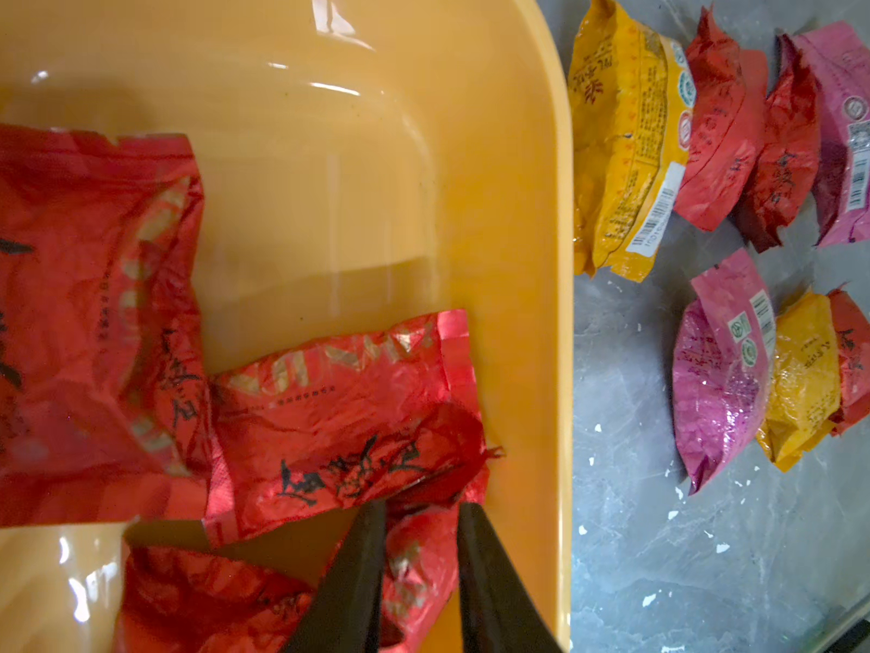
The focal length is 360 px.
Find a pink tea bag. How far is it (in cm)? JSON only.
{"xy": [726, 334], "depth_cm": 19.0}
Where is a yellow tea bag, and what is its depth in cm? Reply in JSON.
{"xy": [806, 373], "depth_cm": 22.3}
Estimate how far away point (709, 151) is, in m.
0.186
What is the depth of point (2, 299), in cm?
8.1
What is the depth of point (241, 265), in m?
0.129
